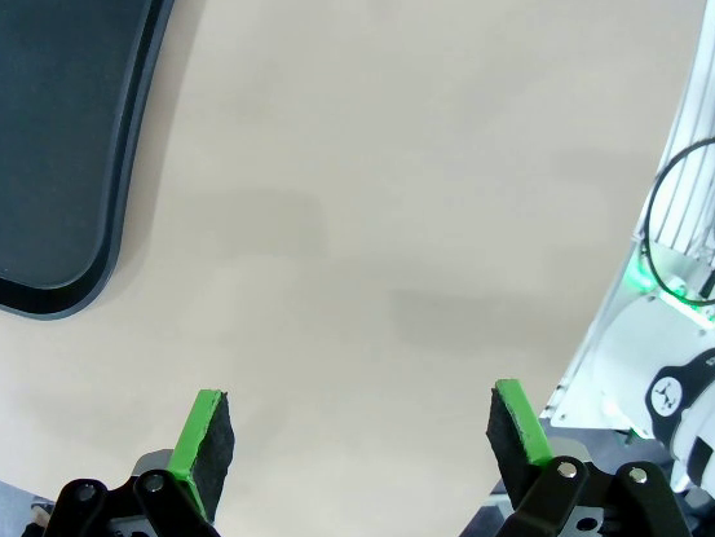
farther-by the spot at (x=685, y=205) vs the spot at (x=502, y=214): 17.6 centimetres
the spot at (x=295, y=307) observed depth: 26.2 centimetres
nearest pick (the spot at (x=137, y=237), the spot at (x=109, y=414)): the spot at (x=137, y=237)
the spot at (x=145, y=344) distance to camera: 25.7 centimetres
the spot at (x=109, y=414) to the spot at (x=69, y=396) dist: 3.0 centimetres
